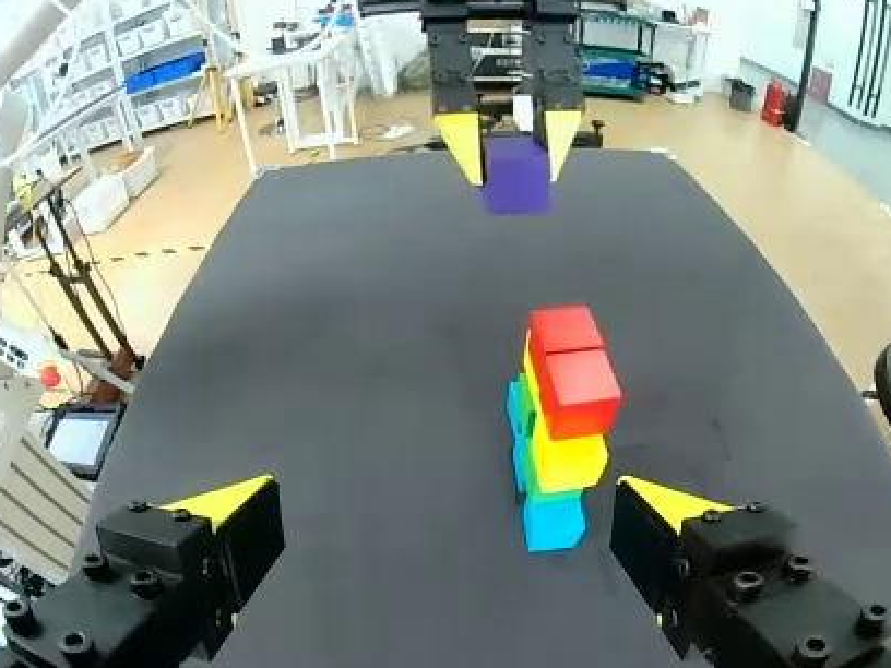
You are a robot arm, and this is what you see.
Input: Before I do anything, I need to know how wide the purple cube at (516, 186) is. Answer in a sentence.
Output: From the image, the width of the purple cube at (516, 186) is estimated at 3.1 centimeters.
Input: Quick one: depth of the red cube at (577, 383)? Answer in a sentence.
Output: Seen from the camera, the red cube at (577, 383) lies at a depth of 20.3 centimeters.
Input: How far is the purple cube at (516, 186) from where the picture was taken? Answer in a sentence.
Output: Seen from the camera, the purple cube at (516, 186) lies at a depth of 21.5 centimeters.
